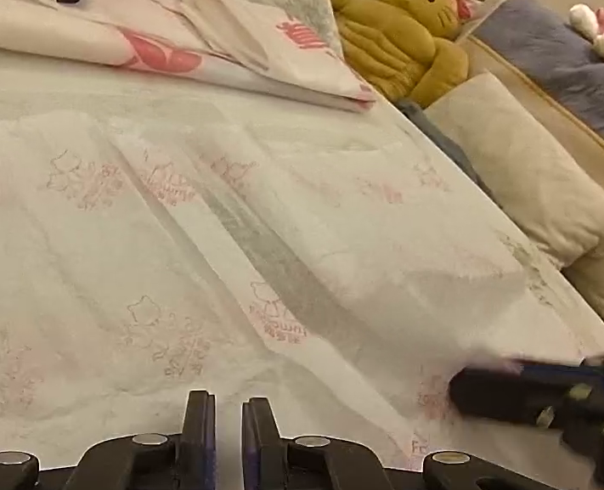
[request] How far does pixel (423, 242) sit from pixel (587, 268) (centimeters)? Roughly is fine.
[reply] It's about 107 centimeters.
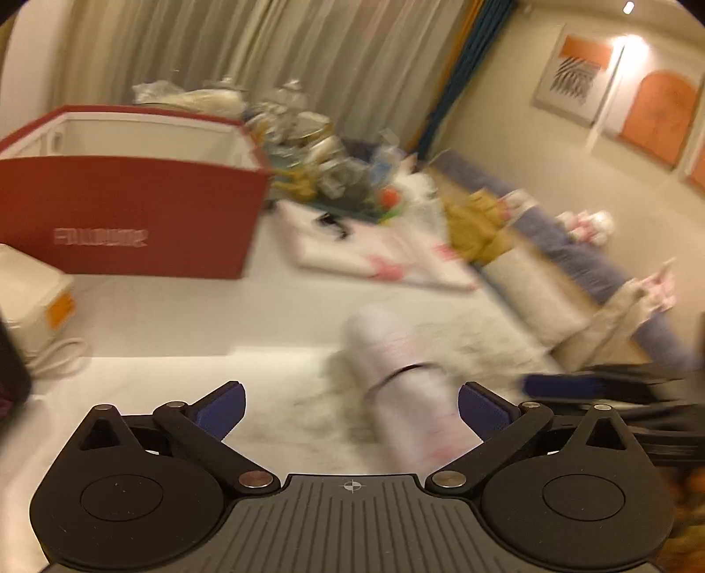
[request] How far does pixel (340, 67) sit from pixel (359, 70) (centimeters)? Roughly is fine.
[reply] It's about 13 centimeters.
